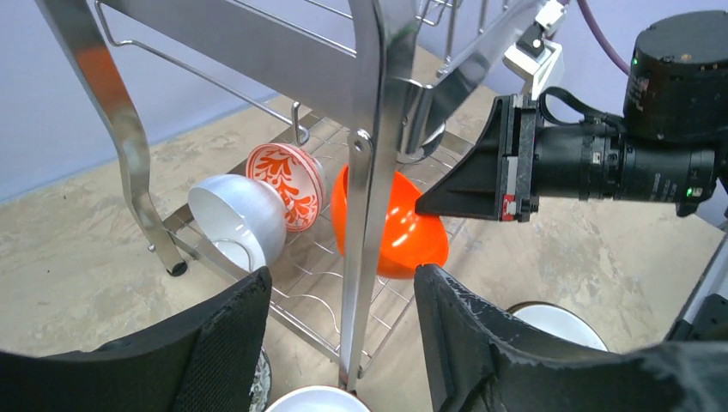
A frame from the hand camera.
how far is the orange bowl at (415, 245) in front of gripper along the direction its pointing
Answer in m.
0.111
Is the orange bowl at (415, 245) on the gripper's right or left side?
right
